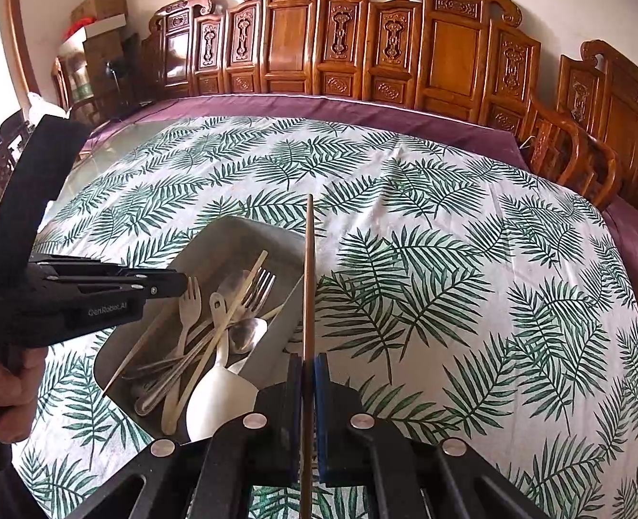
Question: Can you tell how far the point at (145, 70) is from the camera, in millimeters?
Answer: 1345 mm.

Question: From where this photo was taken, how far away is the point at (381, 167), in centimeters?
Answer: 46.3 cm.

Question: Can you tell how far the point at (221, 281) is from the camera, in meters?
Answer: 0.296 m.

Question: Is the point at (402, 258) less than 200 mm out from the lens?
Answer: Nope.

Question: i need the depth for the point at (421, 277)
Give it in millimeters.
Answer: 304 mm.

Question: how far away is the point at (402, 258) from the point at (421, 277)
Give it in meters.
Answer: 0.032 m.

